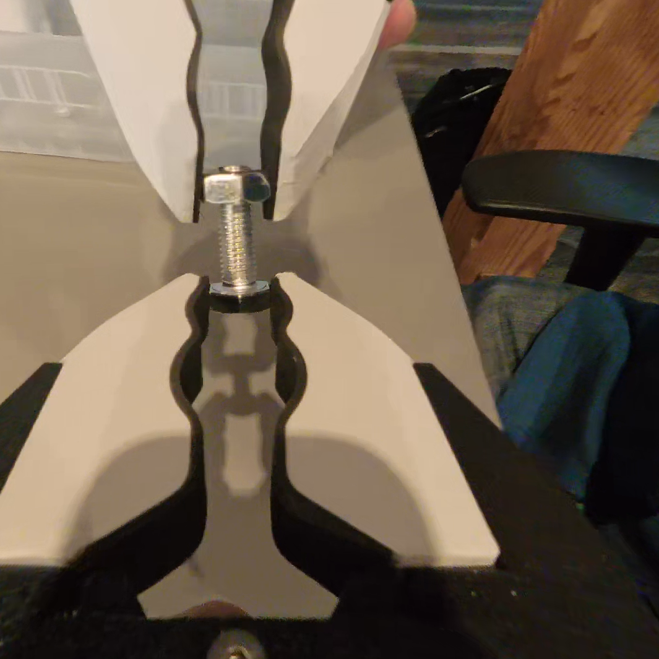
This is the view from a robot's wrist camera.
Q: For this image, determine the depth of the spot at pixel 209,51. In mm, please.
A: 289 mm.
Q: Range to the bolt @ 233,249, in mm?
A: 125 mm.
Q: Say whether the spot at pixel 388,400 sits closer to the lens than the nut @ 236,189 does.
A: Yes.
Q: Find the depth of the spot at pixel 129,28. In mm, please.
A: 97 mm.
